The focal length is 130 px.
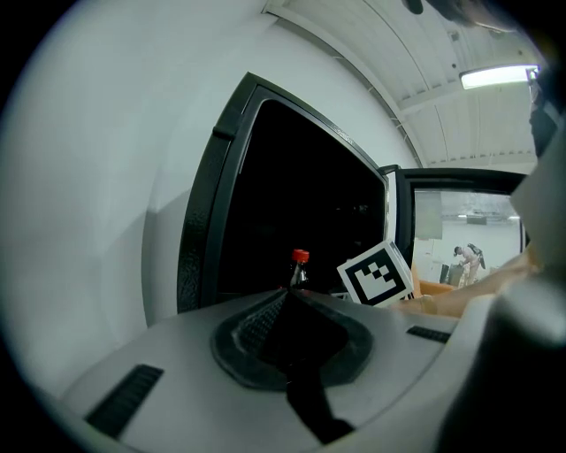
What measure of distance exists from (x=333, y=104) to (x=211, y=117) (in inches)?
31.56

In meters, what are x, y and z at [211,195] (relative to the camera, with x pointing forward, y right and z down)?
(0.100, -0.060, -0.024)

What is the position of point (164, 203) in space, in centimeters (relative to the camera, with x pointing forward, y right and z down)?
(34.1, -38.5, -7.1)

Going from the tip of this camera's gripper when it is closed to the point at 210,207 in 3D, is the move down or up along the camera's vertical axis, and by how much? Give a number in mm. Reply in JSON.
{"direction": "up", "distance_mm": 68}

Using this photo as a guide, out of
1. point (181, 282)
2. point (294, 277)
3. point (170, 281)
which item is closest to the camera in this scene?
point (181, 282)

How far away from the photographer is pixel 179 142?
34.3 centimetres

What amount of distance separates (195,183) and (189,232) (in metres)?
0.039

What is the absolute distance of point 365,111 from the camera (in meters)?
0.929

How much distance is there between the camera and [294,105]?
0.478ft

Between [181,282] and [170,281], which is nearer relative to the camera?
[181,282]

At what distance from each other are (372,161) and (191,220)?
1.123 ft

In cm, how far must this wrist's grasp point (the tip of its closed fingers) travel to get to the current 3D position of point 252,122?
16.4

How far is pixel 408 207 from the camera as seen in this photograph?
233 millimetres

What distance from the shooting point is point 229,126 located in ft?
0.338

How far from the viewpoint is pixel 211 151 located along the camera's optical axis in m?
0.098

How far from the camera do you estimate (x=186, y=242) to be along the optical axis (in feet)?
0.298

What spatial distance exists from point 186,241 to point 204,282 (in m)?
0.037

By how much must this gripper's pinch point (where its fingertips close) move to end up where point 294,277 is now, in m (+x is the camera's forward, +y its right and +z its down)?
(0.104, 0.007, 0.035)

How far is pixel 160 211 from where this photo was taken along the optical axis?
0.336 meters

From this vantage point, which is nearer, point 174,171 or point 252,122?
point 252,122

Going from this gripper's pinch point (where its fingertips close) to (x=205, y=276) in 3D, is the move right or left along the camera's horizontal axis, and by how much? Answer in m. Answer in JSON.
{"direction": "left", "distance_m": 0.073}

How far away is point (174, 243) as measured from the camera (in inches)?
14.13

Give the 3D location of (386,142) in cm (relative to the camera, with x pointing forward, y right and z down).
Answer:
(110.7, 110.2, -90.6)

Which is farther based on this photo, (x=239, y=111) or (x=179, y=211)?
(x=179, y=211)

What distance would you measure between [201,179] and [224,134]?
0.047 metres

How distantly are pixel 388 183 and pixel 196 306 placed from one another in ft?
1.449

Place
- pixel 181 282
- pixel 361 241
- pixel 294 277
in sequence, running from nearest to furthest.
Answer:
pixel 181 282 → pixel 294 277 → pixel 361 241
